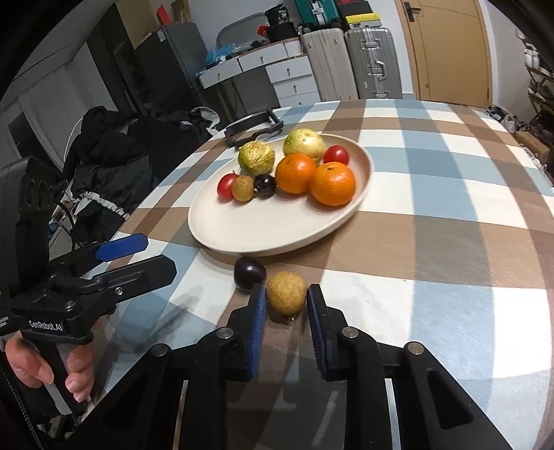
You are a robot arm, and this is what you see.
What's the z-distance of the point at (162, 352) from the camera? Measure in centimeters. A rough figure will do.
Roughly 6 cm from the viewpoint.
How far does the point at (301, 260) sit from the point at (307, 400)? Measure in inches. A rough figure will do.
Around 4 in.
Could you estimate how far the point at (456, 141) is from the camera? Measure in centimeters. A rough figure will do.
Estimated at 22 cm.
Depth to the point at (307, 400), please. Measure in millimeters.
93 mm.
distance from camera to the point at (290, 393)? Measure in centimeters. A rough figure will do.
Roughly 10 cm.
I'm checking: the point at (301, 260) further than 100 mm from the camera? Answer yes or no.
Yes.
